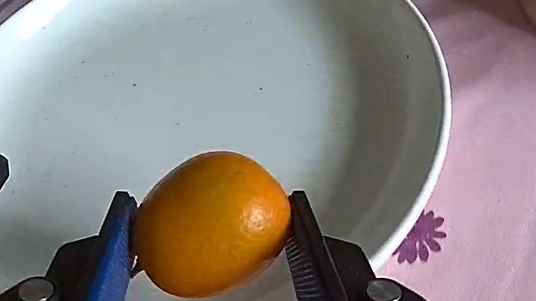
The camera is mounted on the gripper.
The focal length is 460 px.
Q1. In this gripper camera view, is the yellow round fruit seen at (x=215, y=221) narrow enough to fit between fingers that open to 20 millimeters? Answer yes or no.
A1. no

Q2. Relative to where the white plate seen at (x=281, y=52) is in the frame, is the yellow round fruit seen at (x=215, y=221) up or down?
A2. down

Q3. Imagine the robot picked up the white plate seen at (x=281, y=52) and placed it at the yellow round fruit seen at (x=215, y=221). Would it have moved the object closer to the camera or farther from the camera?
A3. closer

